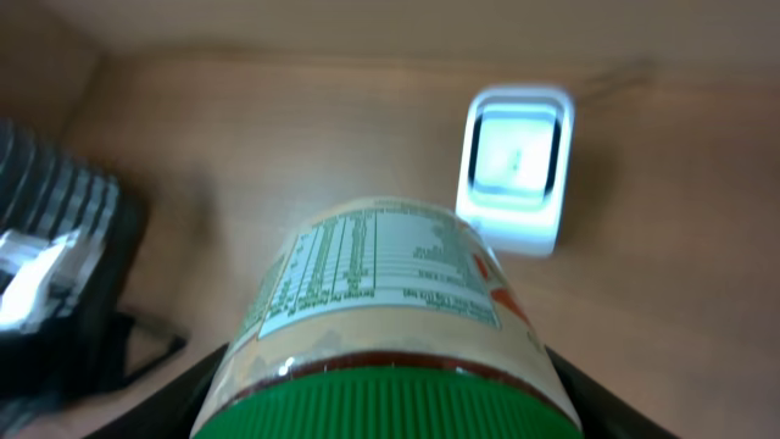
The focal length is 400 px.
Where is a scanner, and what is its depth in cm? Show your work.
Location: (518, 165)
Endpoints: (503, 249), (525, 87)
Span in the image = √((525 - 503)² + (249 - 87)²) = 163 px
True span ≈ 14.9 cm
Depth = focal length · true span / span in the image = 400 · 14.9 / 163 = 36.6 cm
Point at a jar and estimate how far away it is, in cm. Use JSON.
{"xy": [390, 318], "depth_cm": 5.9}
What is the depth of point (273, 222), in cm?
49.9
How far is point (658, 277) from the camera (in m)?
0.335
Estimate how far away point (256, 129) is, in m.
0.557
